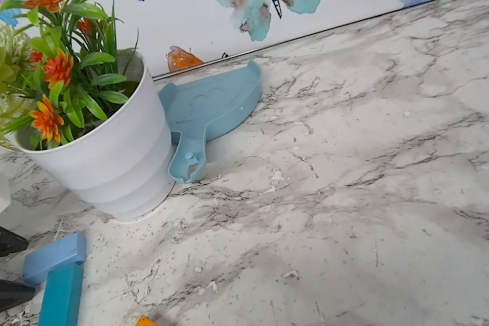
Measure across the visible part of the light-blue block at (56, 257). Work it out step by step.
Actual size ≈ 6.6 cm
Edge pixels: (22, 275), (85, 243)
Size in pixels = √((85 - 22)² + (275 - 243)²) = 71 px
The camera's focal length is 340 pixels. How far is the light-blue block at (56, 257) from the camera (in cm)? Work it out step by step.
Distance from the camera = focal length · actual size / size in pixels = 340 · 6.6 / 71 = 31.6 cm
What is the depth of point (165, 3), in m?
0.473
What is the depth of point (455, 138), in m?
0.278
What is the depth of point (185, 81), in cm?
47.9
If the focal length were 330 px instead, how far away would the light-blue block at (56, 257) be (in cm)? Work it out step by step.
Distance from the camera = focal length · actual size / size in pixels = 330 · 6.6 / 71 = 30.7 cm
